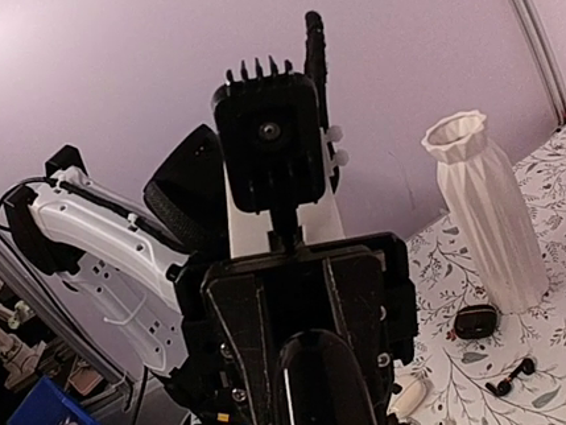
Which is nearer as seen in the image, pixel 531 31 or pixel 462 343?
pixel 462 343

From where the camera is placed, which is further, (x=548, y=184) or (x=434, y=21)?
(x=434, y=21)

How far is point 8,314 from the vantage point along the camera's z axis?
3.857ft

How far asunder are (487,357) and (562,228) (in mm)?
217

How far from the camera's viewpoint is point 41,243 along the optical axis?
40.2 cm

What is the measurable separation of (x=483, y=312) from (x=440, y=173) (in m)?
0.186

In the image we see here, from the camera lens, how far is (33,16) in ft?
1.898

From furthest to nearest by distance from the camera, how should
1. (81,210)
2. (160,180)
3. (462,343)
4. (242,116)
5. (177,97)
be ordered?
(177,97) > (462,343) > (81,210) > (160,180) > (242,116)

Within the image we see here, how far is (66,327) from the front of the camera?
0.769m

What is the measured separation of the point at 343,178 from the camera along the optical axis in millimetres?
748

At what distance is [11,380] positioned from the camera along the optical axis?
1.185 meters

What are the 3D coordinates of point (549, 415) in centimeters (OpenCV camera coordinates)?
(26.2, 19.8, 35.9)

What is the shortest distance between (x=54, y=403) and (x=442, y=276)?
82.7cm

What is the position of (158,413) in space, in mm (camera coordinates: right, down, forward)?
(-220, 358, 727)

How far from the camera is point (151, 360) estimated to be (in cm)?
53.0

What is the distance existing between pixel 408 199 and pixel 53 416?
871 millimetres

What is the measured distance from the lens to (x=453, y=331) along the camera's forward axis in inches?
20.66

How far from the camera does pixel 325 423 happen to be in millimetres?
91

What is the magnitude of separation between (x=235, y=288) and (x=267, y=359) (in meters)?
0.037

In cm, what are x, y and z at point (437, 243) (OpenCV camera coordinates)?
(24.3, 4.9, 68.1)

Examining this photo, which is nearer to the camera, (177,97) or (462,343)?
(462,343)

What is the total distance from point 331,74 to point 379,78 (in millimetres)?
79

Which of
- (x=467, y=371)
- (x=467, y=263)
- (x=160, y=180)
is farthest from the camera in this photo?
(x=467, y=263)
